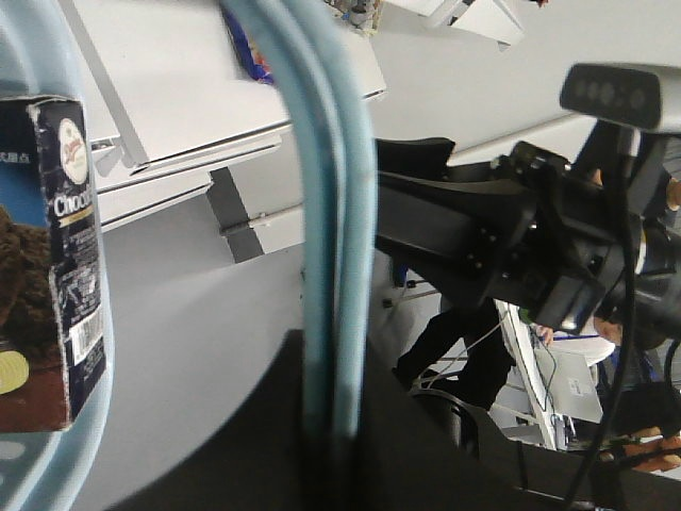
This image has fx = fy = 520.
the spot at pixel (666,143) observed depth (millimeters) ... 238
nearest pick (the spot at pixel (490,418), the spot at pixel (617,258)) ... spot at pixel (617,258)
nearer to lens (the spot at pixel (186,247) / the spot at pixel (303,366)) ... spot at pixel (303,366)
